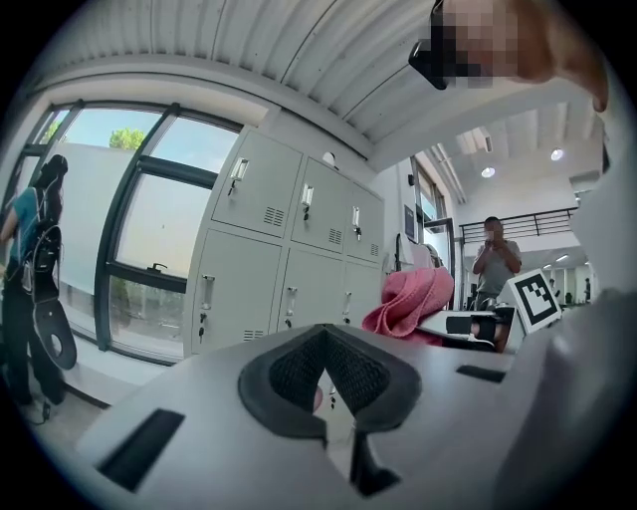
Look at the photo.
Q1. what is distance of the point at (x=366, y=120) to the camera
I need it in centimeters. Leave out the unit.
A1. 125.5

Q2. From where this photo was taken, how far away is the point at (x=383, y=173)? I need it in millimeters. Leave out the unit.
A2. 1812

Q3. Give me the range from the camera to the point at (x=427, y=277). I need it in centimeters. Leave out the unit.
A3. 13.9

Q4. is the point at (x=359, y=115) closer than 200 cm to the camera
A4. Yes

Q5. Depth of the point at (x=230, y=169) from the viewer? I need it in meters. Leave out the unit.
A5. 0.469

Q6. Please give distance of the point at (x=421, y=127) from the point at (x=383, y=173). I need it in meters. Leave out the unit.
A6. 0.791

